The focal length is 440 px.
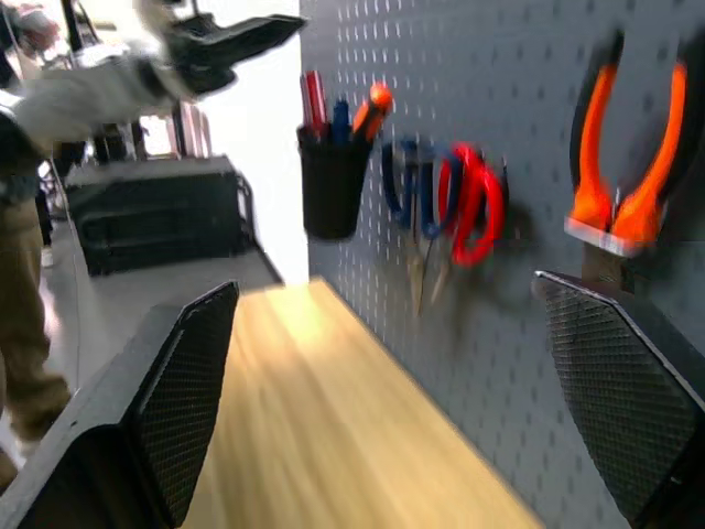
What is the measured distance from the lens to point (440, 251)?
0.411 m

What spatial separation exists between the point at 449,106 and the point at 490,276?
0.145 meters

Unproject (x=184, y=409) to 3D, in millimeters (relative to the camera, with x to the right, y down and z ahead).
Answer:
(-27, 24, 71)

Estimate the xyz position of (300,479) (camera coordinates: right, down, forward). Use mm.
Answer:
(-43, 199, 390)

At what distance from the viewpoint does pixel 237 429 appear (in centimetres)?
44.4

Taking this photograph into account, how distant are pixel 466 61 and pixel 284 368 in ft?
1.274

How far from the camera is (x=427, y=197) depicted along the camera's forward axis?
13.10 inches

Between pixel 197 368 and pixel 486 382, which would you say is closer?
pixel 197 368

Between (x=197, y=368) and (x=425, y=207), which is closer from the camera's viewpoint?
(x=197, y=368)

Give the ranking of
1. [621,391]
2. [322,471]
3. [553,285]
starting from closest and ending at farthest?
[621,391] → [553,285] → [322,471]

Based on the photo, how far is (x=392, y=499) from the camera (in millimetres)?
370

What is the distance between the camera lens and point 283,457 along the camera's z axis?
0.413m

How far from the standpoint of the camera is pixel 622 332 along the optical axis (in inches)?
2.85

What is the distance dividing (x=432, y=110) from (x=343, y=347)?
0.323m

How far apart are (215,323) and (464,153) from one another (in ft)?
0.841

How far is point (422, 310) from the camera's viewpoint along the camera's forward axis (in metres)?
0.471

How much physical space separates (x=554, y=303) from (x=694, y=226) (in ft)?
0.542

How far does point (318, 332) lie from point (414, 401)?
18.0 centimetres

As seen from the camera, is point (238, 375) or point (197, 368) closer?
point (197, 368)

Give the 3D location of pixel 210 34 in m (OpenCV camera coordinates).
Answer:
(-0.111, -0.184, 0.348)

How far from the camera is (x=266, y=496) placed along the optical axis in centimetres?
37.5

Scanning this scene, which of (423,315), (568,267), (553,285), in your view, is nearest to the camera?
(553,285)

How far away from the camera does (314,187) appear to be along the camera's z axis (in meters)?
0.424
